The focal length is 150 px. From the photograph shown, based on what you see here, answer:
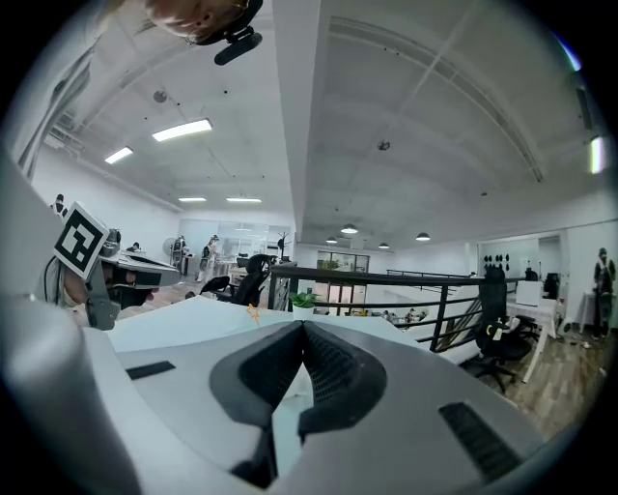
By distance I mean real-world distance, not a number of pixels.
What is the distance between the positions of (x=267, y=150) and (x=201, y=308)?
142.52 inches

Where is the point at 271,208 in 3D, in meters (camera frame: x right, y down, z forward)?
(-1.316, -1.527, 5.272)

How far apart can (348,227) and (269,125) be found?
3.370 meters

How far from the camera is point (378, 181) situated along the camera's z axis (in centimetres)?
366.7

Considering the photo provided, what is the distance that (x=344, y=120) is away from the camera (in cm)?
202.0

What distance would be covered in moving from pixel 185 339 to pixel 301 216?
3.325m

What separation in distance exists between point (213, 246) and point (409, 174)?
6.616 m

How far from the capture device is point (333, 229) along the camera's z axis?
662.7cm

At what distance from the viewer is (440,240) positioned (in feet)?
14.090

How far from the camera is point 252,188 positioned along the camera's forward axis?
15.826 feet

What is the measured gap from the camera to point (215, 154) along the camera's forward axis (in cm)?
301.6

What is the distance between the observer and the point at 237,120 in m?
2.087

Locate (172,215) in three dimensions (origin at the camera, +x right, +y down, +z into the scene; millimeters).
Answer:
(-5363, -1354, 4508)

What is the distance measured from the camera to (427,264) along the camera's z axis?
477.9cm

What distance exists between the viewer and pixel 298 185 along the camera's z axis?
203.4 centimetres

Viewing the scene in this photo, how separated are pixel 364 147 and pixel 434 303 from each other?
305.3cm

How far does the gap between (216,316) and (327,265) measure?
245.17 inches

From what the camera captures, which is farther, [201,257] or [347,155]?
[201,257]

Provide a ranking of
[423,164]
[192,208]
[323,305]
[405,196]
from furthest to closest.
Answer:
1. [192,208]
2. [405,196]
3. [423,164]
4. [323,305]

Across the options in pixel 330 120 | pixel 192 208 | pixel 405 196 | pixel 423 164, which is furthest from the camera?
pixel 192 208

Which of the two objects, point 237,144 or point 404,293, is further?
point 404,293

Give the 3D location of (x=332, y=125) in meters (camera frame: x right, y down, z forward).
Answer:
(0.467, -2.247, 2.156)

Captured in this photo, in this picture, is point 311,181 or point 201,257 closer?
point 311,181
